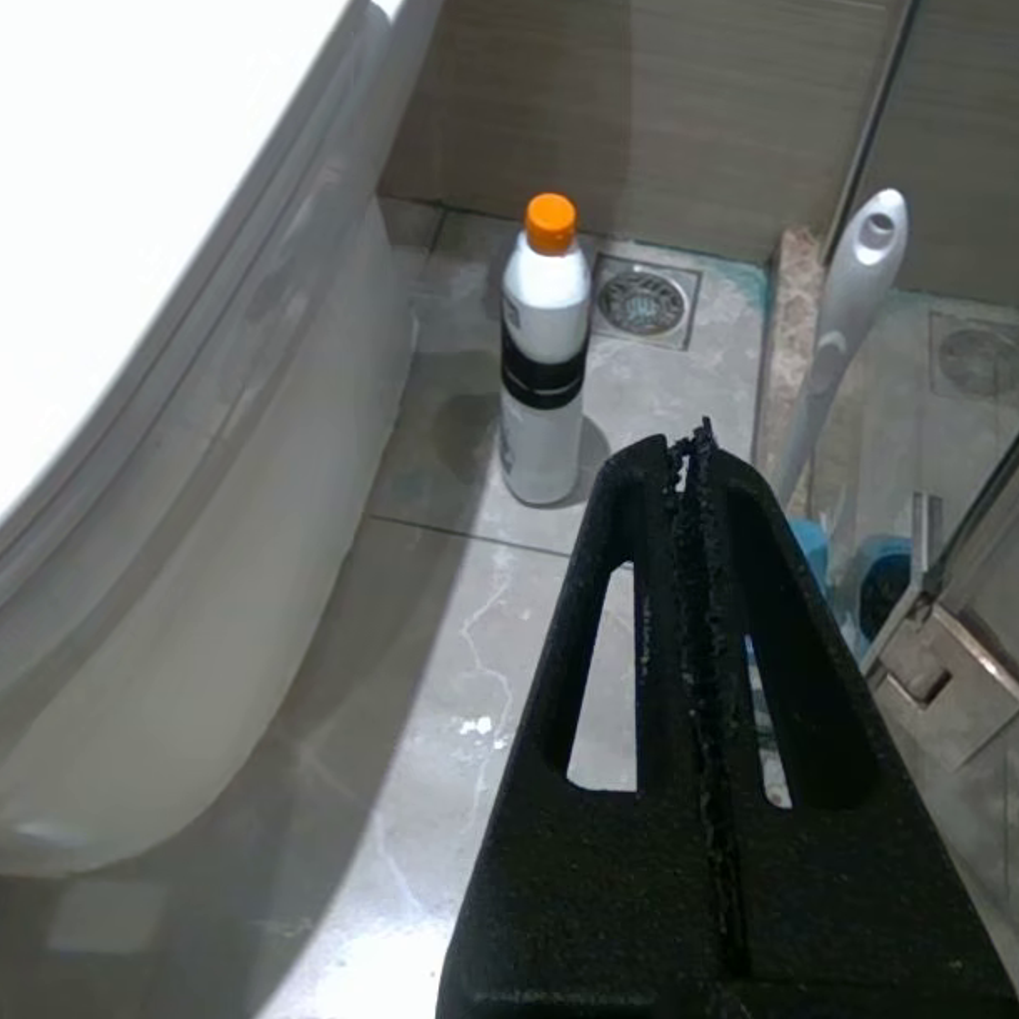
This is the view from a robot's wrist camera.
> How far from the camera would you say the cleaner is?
27.9 inches.
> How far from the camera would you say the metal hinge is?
18.7 inches.
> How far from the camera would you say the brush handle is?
18.2 inches.
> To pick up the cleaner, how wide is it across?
2.3 inches.
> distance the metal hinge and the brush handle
6.3 inches.
